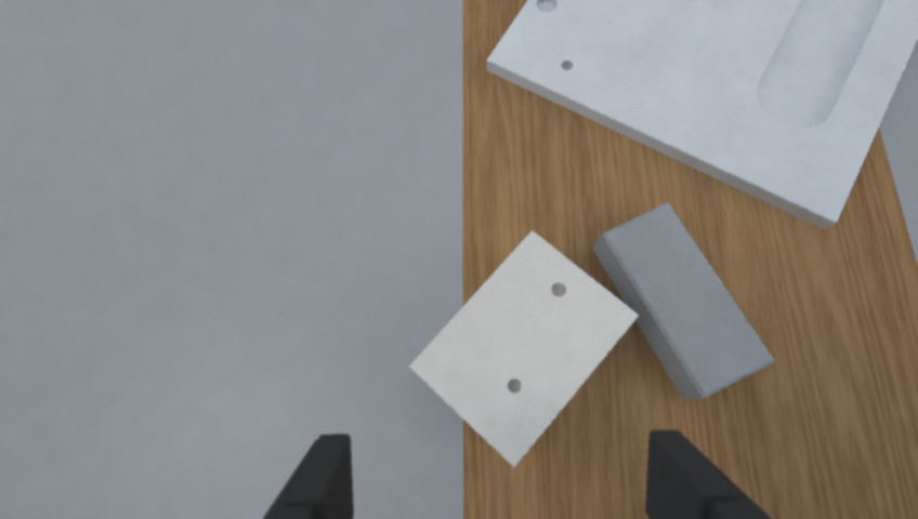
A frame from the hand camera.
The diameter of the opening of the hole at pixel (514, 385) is 0.2 inches.
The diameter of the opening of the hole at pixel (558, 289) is 0.2 inches.
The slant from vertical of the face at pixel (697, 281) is 90 degrees.
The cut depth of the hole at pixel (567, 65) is 0.2 inches.
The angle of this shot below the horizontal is 74 degrees.
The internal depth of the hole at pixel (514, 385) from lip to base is 0.2 inches.
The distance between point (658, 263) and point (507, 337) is 3.1 inches.
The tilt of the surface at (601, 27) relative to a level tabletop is 0 degrees.
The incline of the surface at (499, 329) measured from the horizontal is 0 degrees.
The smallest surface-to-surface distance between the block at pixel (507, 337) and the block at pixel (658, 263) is 0.5 inches.
